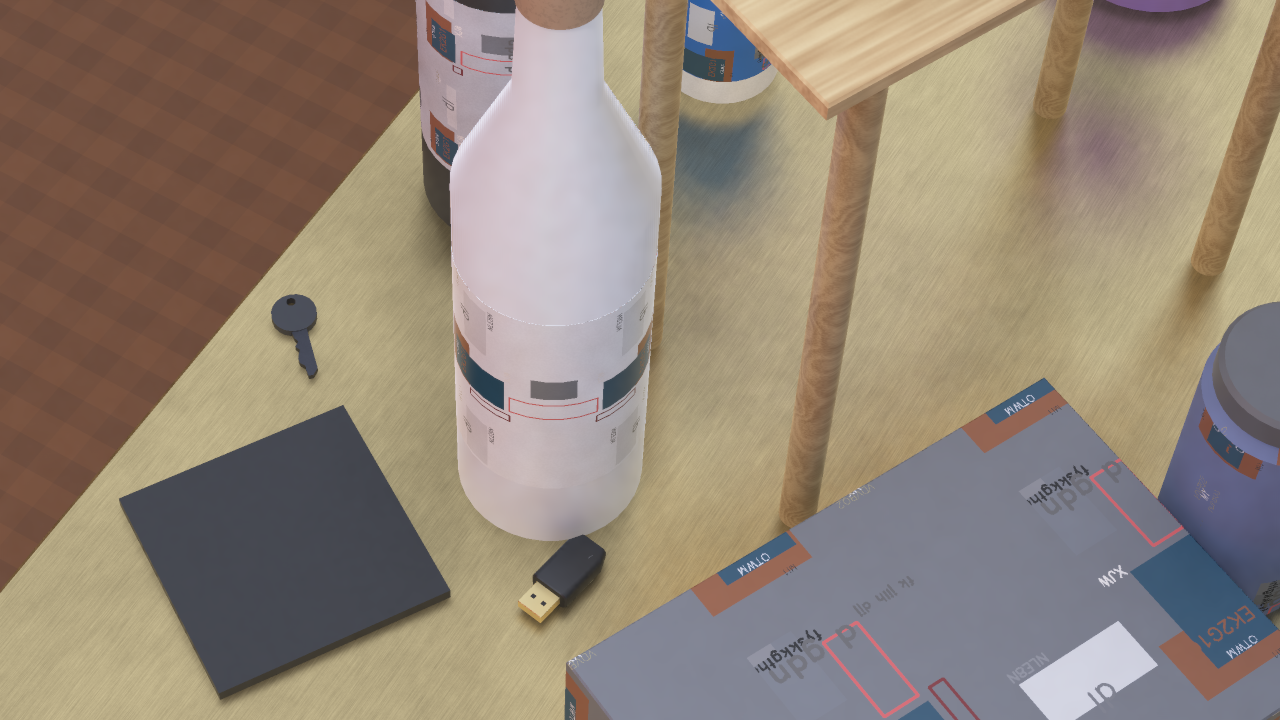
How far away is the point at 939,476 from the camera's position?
1081 millimetres

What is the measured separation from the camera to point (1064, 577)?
1.06m

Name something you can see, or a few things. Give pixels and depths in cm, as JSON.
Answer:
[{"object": "plug", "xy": [563, 577], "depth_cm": 111.3}, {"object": "key", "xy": [297, 326], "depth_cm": 118.6}]

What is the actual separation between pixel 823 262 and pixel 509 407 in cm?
14.1

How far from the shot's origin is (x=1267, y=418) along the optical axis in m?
1.01

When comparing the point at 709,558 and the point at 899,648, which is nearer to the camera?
the point at 899,648

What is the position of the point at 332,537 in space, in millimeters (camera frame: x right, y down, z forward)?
(-123, 71, 1125)

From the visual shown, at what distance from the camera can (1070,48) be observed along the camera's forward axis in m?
1.23

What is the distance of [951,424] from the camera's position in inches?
46.22

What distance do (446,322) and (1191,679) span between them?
35.4cm

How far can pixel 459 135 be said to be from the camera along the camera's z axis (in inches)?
45.90

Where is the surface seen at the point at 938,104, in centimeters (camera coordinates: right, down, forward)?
(13.6, -11.6, 127.4)

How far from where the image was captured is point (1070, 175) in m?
1.25

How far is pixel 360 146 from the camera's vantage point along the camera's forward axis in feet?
7.51

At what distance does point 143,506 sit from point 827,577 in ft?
0.93

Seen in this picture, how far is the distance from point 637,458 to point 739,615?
0.11 meters

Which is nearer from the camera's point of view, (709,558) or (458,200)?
(458,200)

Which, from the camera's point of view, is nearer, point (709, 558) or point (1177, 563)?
point (1177, 563)
